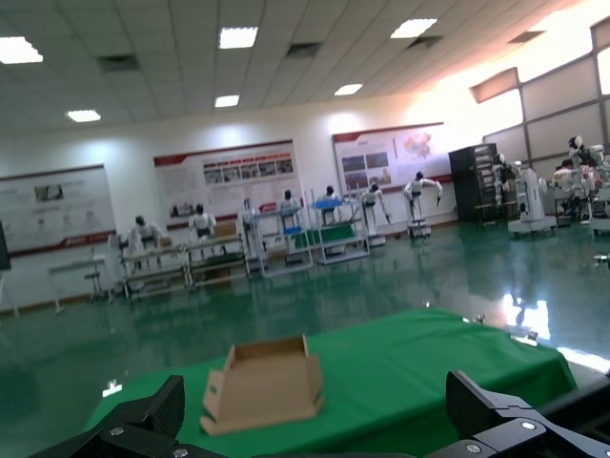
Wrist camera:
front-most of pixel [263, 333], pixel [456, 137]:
pixel [263, 333]
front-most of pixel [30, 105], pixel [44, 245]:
pixel [30, 105]
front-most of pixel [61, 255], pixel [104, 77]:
pixel [104, 77]
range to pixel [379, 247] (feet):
27
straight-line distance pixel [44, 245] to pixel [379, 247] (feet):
24
